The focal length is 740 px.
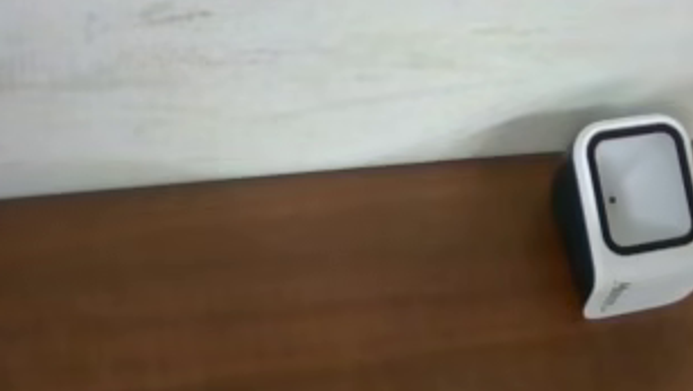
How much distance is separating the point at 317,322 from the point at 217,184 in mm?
131

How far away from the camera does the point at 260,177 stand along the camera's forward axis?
0.57 m

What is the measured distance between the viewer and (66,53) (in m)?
0.43

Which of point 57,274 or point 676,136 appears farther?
point 57,274

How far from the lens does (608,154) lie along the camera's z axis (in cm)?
48.6

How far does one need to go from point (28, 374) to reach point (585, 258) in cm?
37.7

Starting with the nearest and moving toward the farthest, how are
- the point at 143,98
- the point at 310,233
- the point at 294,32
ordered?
the point at 294,32 → the point at 143,98 → the point at 310,233

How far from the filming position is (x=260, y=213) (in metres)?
0.55

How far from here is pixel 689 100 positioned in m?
0.54

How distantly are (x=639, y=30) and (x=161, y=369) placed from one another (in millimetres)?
382

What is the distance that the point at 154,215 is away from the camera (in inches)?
21.58

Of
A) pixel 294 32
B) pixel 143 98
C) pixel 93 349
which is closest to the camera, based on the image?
pixel 294 32

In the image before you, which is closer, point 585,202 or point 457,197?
point 585,202

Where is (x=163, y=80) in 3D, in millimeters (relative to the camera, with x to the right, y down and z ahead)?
(-106, -67, 457)

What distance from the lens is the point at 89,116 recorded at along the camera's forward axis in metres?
0.48

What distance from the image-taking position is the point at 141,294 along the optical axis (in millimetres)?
519

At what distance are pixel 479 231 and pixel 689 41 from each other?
196 mm

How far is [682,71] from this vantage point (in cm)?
50.5

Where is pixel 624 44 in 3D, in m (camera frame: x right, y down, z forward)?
(0.182, -0.099, 0.472)

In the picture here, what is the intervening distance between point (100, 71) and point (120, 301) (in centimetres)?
16.1

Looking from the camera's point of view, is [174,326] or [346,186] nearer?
[174,326]

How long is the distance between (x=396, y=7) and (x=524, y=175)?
20.9cm

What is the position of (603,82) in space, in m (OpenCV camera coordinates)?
(0.181, -0.079, 0.507)
